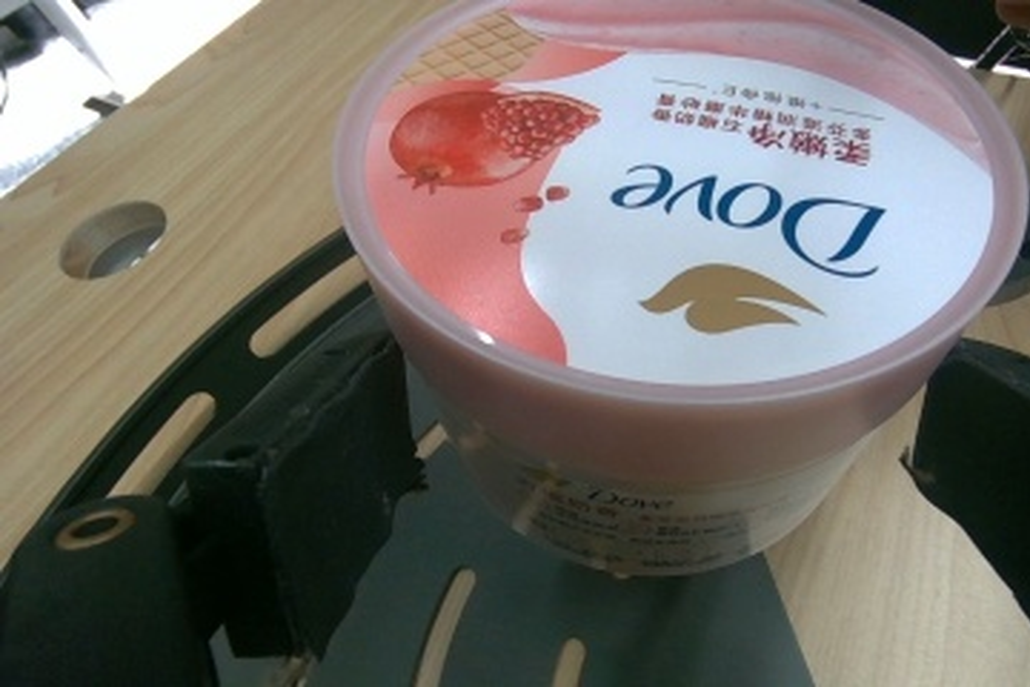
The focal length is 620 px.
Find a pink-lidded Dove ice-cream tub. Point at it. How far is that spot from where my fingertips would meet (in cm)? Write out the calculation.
Where the fingertips would meet: pixel (659, 385), depth ≈ 11.4 cm
Pink-lidded Dove ice-cream tub: pixel (685, 221), depth ≈ 7.1 cm
Forward = object depth - fingertip depth = 7.1 - 11.4 = -4.3 cm
Right of the fingertips ≈ -0.1 cm
Down from the fingertips ≈ -2.1 cm
Straight-line distance = √(forward² + right² + down²) = √((-4.3)² + (-0.1)² + (-2.1)²) = 4.8 cm
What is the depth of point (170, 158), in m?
0.325
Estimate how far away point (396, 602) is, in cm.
19.2
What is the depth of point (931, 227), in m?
0.071
